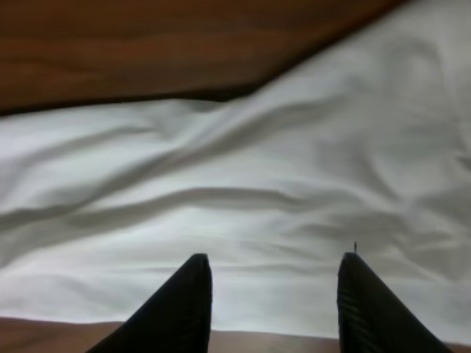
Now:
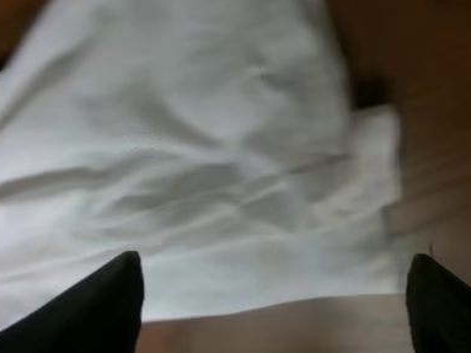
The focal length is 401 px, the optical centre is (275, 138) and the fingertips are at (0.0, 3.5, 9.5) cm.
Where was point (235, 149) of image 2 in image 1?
[409, 205]
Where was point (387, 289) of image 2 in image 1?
out of view
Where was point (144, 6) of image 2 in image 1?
[384, 86]
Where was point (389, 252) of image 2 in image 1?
out of view
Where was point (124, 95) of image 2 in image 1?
[344, 146]
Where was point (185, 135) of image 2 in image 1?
[377, 187]
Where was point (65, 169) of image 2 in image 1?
[261, 189]
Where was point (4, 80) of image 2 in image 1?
[237, 108]
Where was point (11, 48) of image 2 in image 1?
[257, 86]
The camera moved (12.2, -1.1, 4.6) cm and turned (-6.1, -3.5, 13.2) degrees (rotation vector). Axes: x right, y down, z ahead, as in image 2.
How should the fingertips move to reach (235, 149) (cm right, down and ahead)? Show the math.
Same point in image 1: (409, 205)
Lens distortion: small
With the camera's turn undone = (409, 205) rotated by (6.1, 3.5, -13.2) degrees = (443, 128)
Shift in x = 443 - 235 = 208 px
Pixels from centre = 443 - 275 = 168 px
Depth = (focal length * move right - pixels from centre * move ahead) / shift = (401 * 12.2 - 168 * 4.6) / 208 = (4892.2 - 772.8) / 208 = 4119.4 / 208 = 19.8 cm
Right of the camera = (x - centre x) * depth / focal length = (235 - 275) * 19.8 / 401 = -2.0 cm
Down from the camera = (y - centre y) * depth / focal length = (149 - 138) * 19.8 / 401 = 0.5 cm
From the fingertips = (right, down, depth) - fingertips = (-2.0, 0.5, 19.8) - (0.0, 3.5, 9.5) = (-2.0, -3.0, 10.3) cm
Between the fingers? no
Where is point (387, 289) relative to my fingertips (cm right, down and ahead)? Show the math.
Same point in image 1: out of view, so can't triangulate
Estimated depth: about 21.4 cm
Right of the camera = (x - centre x) * depth / focal length = (387 - 275) * 21.4 / 401 = 6.0 cm
Down from the camera = (y - centre y) * depth / focal length = (289 - 138) * 21.4 / 401 = 8.1 cm
From the fingertips = (right, down, depth) - fingertips = (6.0, 8.1, 21.4) - (0.0, 3.5, 9.5) = (6.0, 4.6, 11.9) cm
Between the fingers? no
